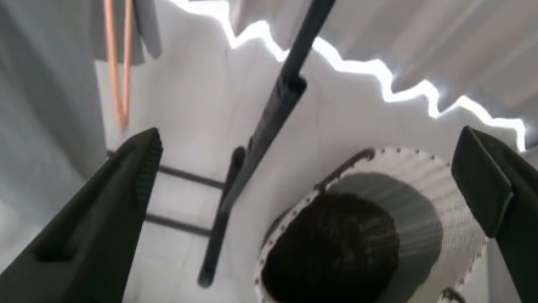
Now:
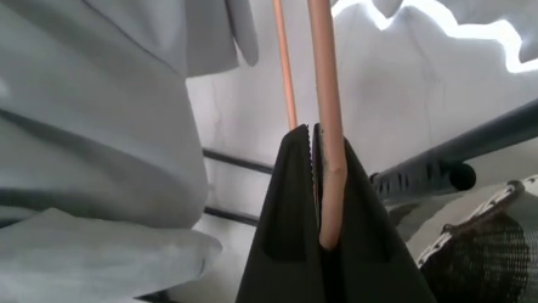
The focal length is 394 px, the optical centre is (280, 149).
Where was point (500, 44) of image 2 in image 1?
[377, 78]
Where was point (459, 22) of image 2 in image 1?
[343, 58]
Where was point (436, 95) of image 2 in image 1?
[325, 116]
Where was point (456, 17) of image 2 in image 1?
[340, 54]
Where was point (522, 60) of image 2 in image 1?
[394, 91]
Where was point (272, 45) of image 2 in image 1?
[182, 66]
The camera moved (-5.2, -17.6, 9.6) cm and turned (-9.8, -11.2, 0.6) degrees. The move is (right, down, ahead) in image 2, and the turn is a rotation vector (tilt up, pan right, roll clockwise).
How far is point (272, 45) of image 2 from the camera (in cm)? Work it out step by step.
In image 1: (182, 66)
Lens distortion: small
Corrected for the turn = (182, 66) rotated by (9.8, 11.2, -0.6) degrees = (257, -4)
Disparity in y = -4 - 45 = -49 px
Pixels from centre = -4 - 149 = -153 px
Depth = (focal length × move down - pixels from centre × move ahead) / disparity = (394 × (-17.6) - (-153) × 9.6) / (-49) = (-6934.4 - (-1468.8)) / (-49) = -5465.6 / (-49) = 111.5 cm
